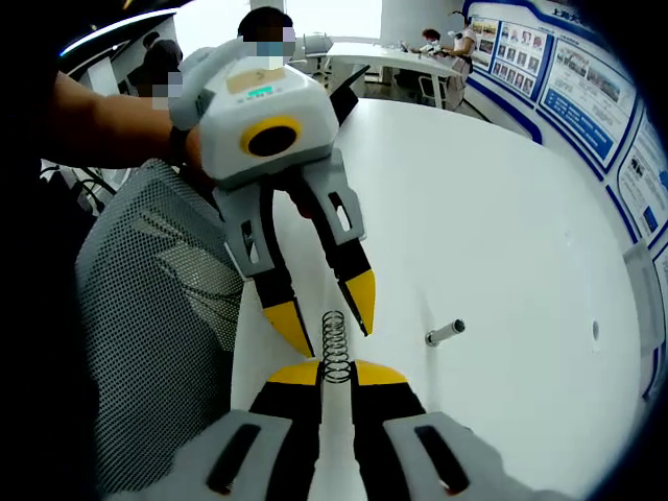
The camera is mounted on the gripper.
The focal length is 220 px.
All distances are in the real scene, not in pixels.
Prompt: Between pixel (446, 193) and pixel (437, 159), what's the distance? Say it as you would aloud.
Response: ten centimetres

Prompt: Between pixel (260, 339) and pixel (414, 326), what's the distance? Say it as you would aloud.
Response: sixteen centimetres

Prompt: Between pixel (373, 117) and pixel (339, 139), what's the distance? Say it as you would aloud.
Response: fourteen centimetres

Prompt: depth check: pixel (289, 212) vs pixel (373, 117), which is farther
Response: pixel (373, 117)

